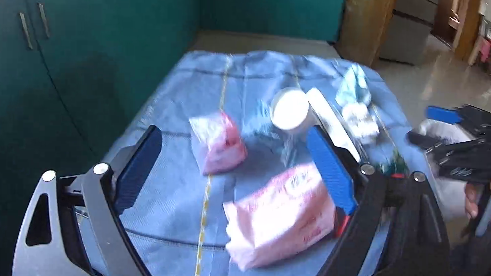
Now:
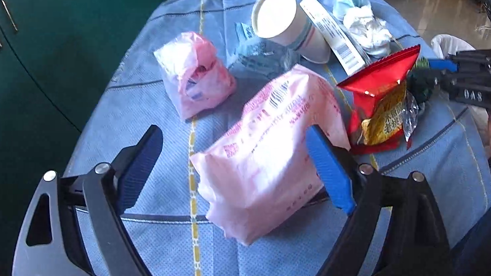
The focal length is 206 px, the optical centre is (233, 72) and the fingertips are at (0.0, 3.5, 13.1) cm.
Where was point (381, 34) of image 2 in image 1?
[371, 128]
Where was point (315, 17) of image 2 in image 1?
[318, 109]
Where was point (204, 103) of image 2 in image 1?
[220, 165]
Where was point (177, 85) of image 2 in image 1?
[206, 152]
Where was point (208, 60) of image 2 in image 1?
[232, 139]
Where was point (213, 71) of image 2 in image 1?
[235, 146]
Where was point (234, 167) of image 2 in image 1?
[252, 219]
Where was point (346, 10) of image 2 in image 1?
[348, 100]
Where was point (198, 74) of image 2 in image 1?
[223, 147]
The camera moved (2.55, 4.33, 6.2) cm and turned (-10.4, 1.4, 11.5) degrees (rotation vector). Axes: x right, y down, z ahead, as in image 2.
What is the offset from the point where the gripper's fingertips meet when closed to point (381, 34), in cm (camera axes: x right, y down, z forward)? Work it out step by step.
Same point in image 1: (371, 128)
Lens distortion: too large to triangulate
Estimated depth ≈ 20.2 cm
Right of the camera ≈ 18.3 cm
Down from the camera ≈ -4.8 cm
From the fingertips = (right, down, depth) − fingertips = (18.3, -4.8, 20.2) − (0.0, 3.5, 13.1) = (18.3, -8.3, 7.1) cm
Would the fingertips close on that exact spot? no
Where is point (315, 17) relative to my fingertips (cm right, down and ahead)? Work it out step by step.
Same point in image 1: (318, 109)
Lens distortion: too large to triangulate
Estimated depth ≈ 24.3 cm
Right of the camera ≈ 10.5 cm
Down from the camera ≈ -7.1 cm
From the fingertips = (right, down, depth) − fingertips = (10.5, -7.1, 24.3) − (0.0, 3.5, 13.1) = (10.5, -10.6, 11.2) cm
Would the fingertips close on that exact spot? no
